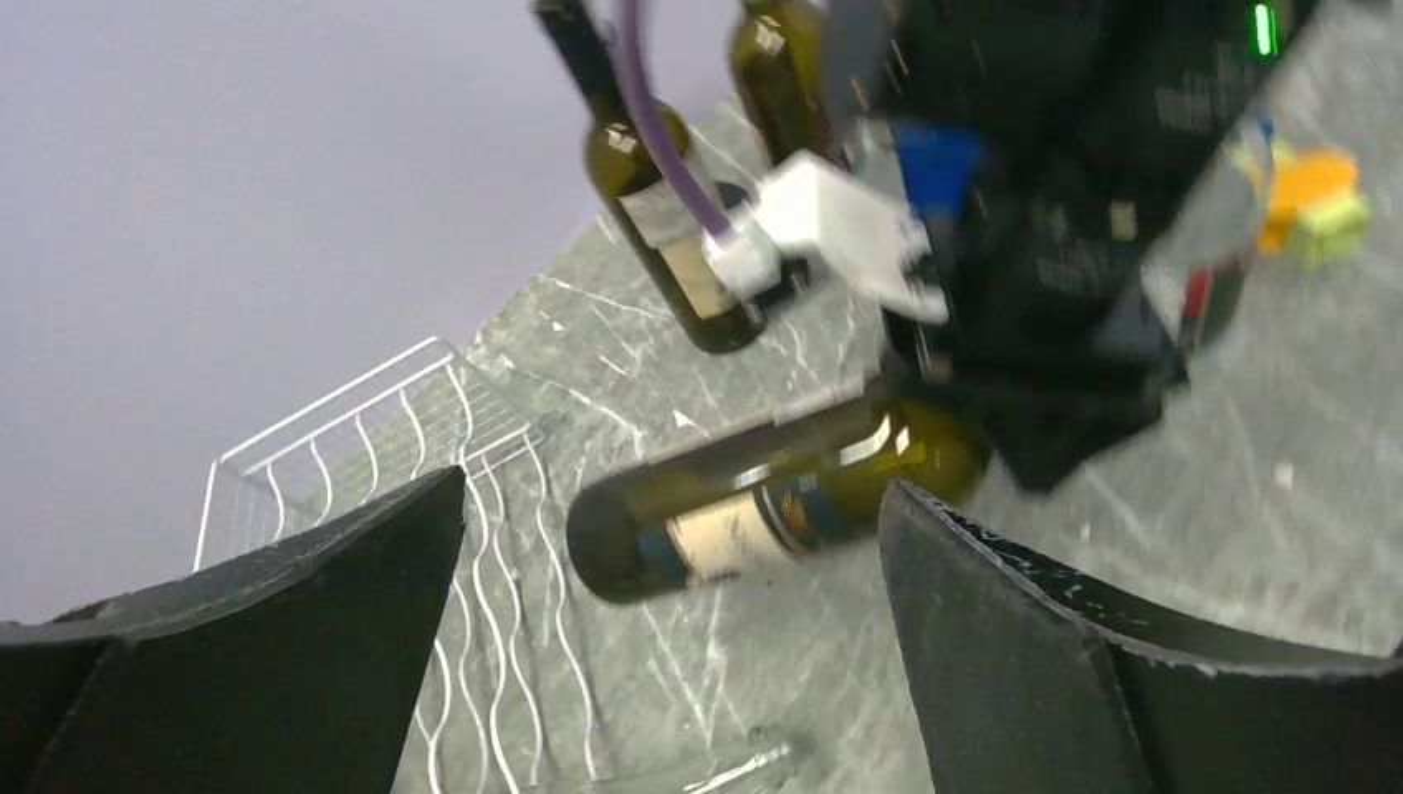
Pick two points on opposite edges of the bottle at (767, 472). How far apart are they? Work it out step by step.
True size ≈ 6.5 cm
Edge pixels: (750, 426), (800, 557)
Size in pixels = √((800 − 750)² + (557 − 426)²) = 140 px
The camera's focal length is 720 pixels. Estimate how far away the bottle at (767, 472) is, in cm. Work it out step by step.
Distance from the camera = focal length × true size / size in pixels = 720 × 6.5 / 140 = 33.4 cm
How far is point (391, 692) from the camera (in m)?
0.110
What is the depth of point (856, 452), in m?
0.311
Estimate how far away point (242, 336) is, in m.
0.611
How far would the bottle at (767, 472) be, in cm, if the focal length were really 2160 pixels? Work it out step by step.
Distance from the camera = focal length × true size / size in pixels = 2160 × 6.5 / 140 = 100.3 cm
